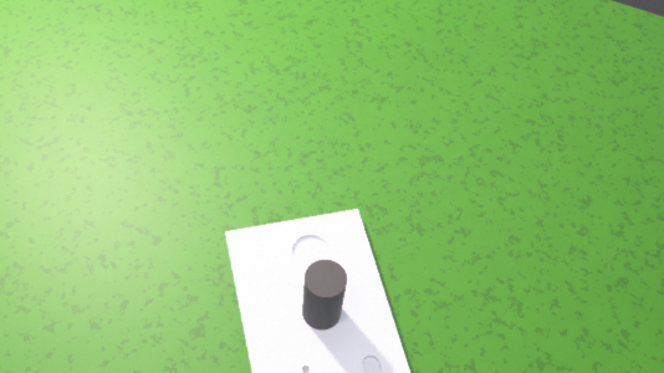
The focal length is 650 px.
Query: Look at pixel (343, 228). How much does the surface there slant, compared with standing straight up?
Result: 90 degrees
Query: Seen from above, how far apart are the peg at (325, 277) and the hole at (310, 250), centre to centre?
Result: 5.8 centimetres
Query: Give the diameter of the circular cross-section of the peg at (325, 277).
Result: 3.1 centimetres
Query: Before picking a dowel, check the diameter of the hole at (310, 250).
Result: 3.1 centimetres
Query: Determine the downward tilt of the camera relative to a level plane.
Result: 54 degrees
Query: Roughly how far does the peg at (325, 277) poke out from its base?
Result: 5.8 centimetres
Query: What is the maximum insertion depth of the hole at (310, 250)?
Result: 0.3 centimetres
